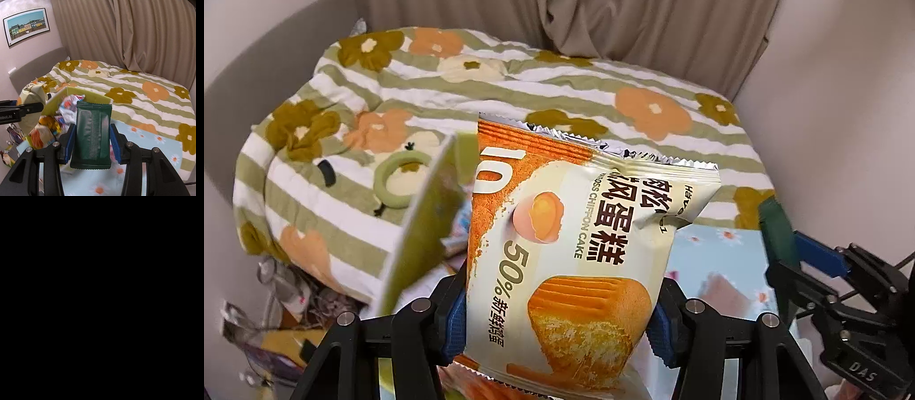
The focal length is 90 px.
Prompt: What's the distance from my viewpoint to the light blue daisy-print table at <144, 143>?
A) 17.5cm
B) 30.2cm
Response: B

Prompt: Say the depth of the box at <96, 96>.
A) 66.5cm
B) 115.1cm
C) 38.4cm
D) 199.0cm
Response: C

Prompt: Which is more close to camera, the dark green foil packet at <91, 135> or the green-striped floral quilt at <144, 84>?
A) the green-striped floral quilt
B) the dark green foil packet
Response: B

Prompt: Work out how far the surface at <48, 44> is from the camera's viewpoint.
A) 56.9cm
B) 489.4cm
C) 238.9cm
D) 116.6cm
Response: D

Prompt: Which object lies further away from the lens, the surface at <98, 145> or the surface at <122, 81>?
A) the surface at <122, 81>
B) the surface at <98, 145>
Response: A

